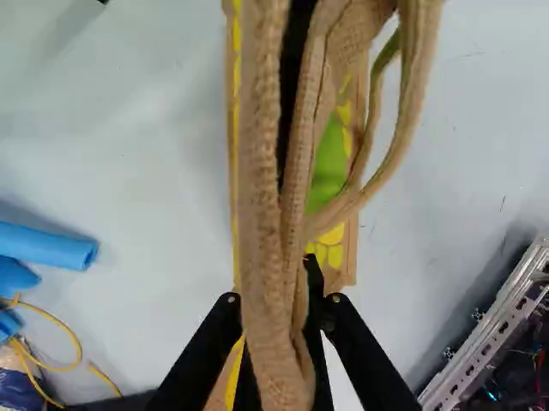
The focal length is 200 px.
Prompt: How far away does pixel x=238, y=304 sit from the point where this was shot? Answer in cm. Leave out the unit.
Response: 12.3

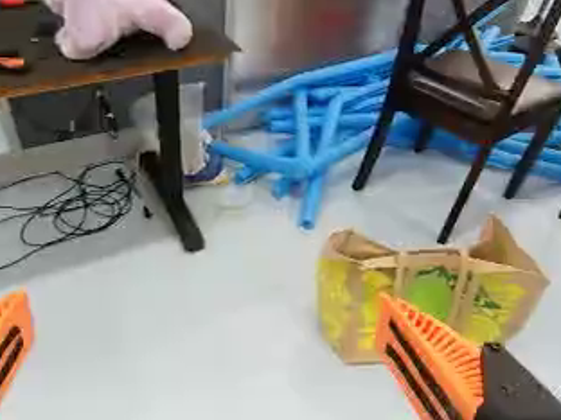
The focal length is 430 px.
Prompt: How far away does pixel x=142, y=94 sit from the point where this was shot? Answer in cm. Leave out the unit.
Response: 149.8

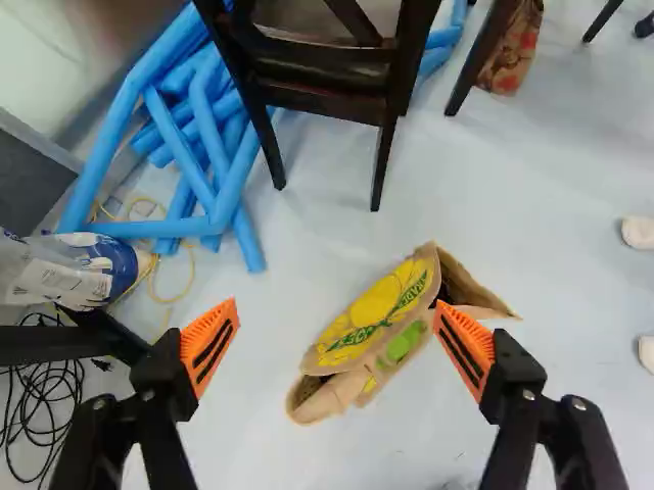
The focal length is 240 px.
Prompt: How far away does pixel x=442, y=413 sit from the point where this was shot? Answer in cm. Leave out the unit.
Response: 68.5

